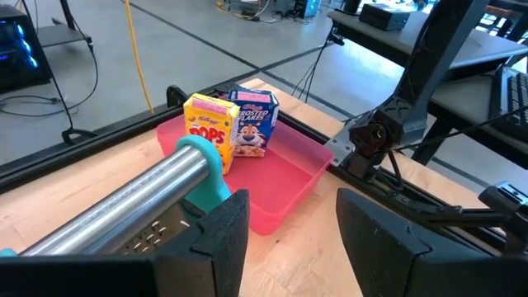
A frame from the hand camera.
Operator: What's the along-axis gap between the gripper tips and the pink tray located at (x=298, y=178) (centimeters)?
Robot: Roughly 34.7 centimeters ahead of the tips.
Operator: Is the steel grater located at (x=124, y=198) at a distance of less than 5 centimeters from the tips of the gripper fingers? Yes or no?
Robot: No.
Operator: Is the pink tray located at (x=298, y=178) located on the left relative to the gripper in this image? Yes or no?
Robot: No.
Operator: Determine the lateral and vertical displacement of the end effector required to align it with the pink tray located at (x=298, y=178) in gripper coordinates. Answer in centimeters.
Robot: Move 4.7 centimeters right and 15.8 centimeters down.
